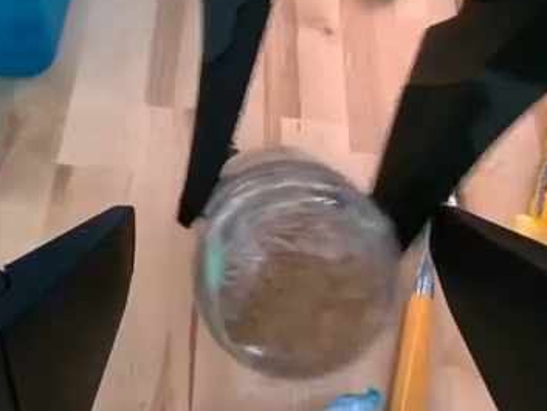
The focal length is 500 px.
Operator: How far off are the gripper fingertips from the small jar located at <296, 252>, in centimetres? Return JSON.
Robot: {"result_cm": 2.7}
